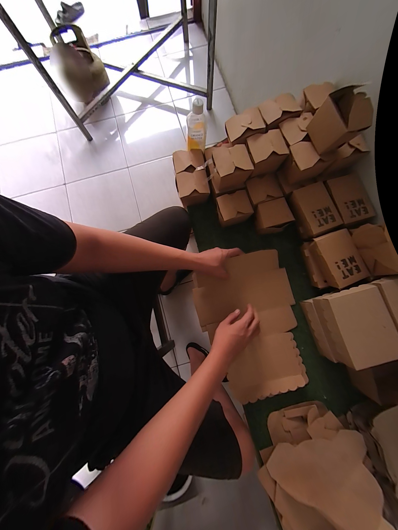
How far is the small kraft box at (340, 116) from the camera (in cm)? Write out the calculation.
Edge pixels: (309, 138), (369, 97)
Actual size ≈ 17.1 cm
Size in the image = √((369 − 309)² + (138 − 97)²) = 73 px
Focal length ≈ 190 px
Depth = focal length × actual size ÷ size in the image = 190 × 17.1 ÷ 73 = 44.5 cm
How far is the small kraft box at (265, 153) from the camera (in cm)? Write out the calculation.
Edge pixels: (250, 157), (287, 147)
Actual size ≈ 11.1 cm
Size in the image = √((287 − 250)² + (157 − 147)²) = 38 px
Depth = focal length × actual size ÷ size in the image = 190 × 11.1 ÷ 38 = 55.5 cm
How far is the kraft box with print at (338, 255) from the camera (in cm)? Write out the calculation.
Edge pixels: (324, 234), (350, 285)
Actual size ≈ 16.5 cm
Size in the image = √((350 − 324)² + (285 − 234)²) = 57 px
Depth = focal length × actual size ÷ size in the image = 190 × 16.5 ÷ 57 = 55.0 cm
